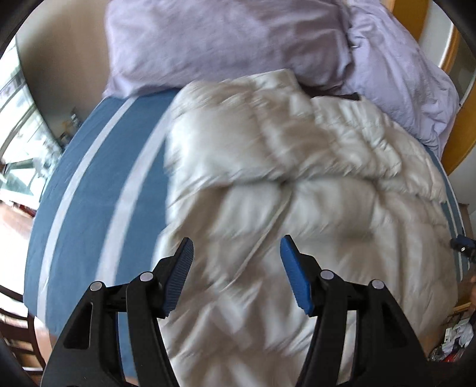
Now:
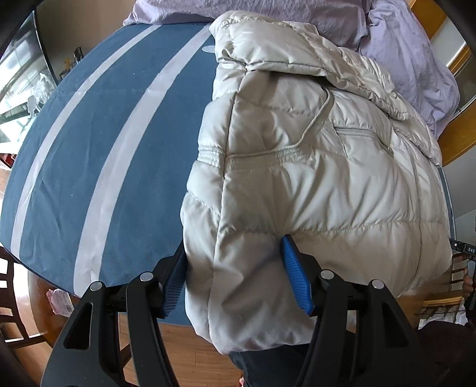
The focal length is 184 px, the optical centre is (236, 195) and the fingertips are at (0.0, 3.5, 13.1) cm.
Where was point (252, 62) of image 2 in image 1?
[192, 182]
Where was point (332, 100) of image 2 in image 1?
[292, 201]
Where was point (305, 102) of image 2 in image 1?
[254, 219]
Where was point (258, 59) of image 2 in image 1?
[197, 178]
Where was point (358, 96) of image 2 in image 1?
[329, 179]
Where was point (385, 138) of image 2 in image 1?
[361, 224]
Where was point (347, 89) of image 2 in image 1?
[314, 176]
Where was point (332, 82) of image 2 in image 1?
[292, 176]
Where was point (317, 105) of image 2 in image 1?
[268, 218]
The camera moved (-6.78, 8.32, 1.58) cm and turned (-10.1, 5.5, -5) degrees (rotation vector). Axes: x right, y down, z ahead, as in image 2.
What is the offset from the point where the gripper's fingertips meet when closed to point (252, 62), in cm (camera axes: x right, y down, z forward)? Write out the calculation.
In image 1: (192, 182)
Lens distortion: too large to triangulate
Depth ≈ 14.6 cm
Right of the camera ≈ 1.6 cm
Down from the camera ≈ -13.1 cm
Offset = (right, down, depth) − fingertips = (1.6, -13.1, 14.6) − (0.0, 3.5, 13.1) = (1.6, -16.6, 1.5) cm
If I closed now, would that point be between the fingertips? no
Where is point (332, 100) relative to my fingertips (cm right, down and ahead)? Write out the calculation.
In image 1: (292, 201)
Lens distortion: too large to triangulate
Depth ≈ 16.3 cm
Right of the camera ≈ 10.6 cm
Down from the camera ≈ -10.5 cm
Offset = (right, down, depth) − fingertips = (10.6, -10.5, 16.3) − (0.0, 3.5, 13.1) = (10.6, -14.0, 3.2) cm
If I closed now, would that point be between the fingertips? no
